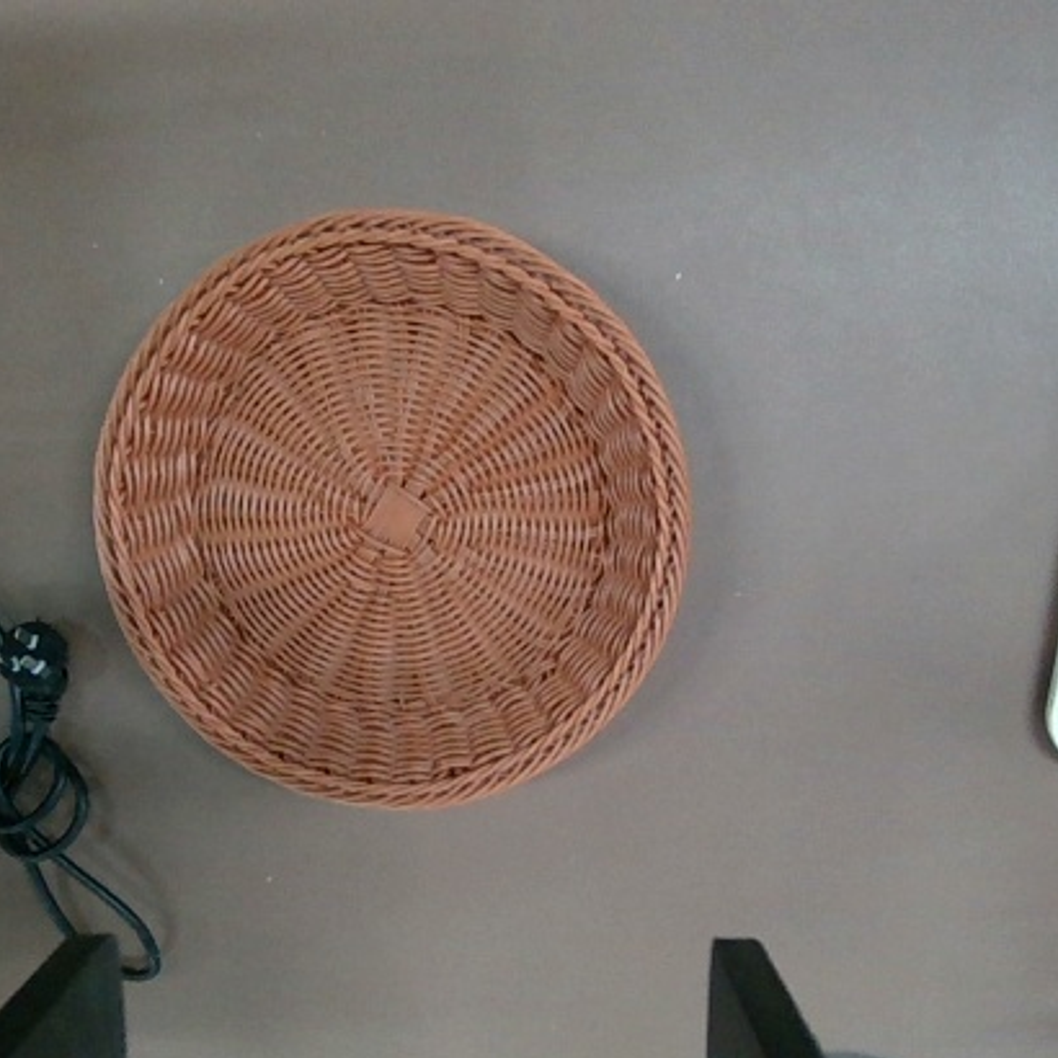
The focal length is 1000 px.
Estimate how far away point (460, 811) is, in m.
0.581
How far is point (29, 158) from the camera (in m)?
0.505
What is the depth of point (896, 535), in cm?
53.6
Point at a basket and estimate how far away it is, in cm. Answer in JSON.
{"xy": [396, 501], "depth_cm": 52.3}
